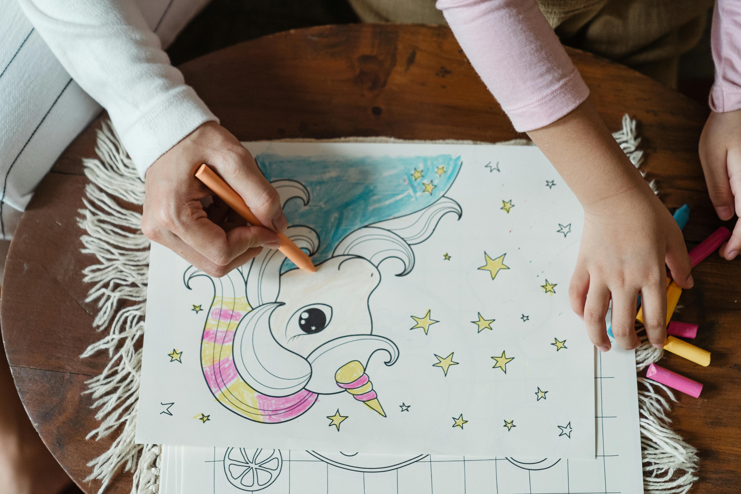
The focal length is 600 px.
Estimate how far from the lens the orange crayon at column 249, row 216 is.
Somewhere near 379 mm.

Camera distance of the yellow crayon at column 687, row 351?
Looks like 381 mm.

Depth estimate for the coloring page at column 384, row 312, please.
Approximately 395 mm.

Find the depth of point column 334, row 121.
Somewhere near 422 mm.

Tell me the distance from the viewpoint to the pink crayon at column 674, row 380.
Roughly 379 mm from the viewpoint.

